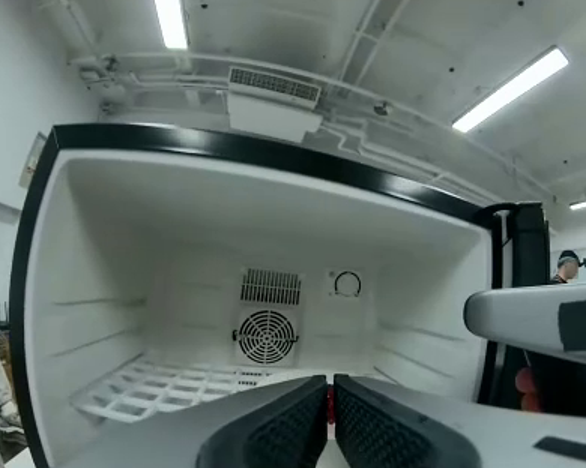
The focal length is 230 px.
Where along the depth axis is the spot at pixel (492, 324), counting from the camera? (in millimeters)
~73 mm.

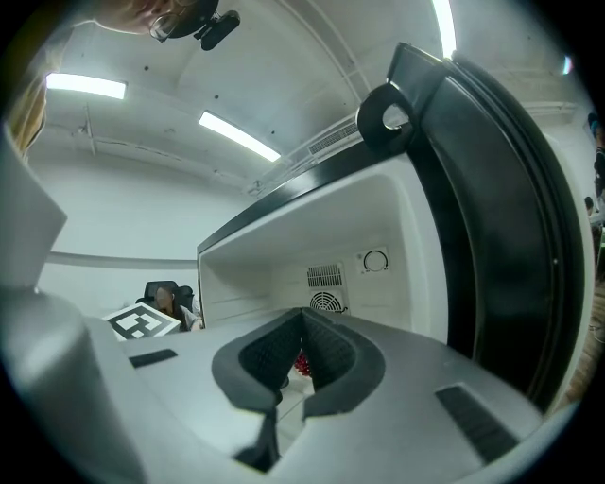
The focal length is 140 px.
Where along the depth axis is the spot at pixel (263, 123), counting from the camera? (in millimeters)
~1883 mm.

